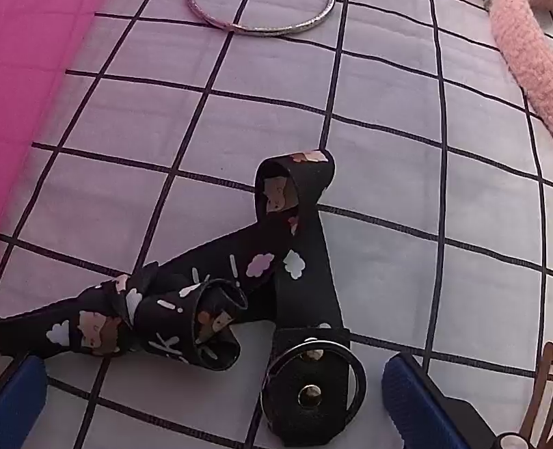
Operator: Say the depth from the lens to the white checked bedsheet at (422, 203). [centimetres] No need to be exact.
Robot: 14 cm
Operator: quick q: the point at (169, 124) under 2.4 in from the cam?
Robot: No
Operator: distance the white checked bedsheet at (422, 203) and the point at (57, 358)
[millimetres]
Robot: 130 mm
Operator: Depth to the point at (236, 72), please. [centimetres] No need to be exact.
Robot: 16 cm
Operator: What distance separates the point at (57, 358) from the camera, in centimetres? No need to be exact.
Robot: 11 cm
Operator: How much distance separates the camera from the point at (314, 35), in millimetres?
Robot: 173 mm
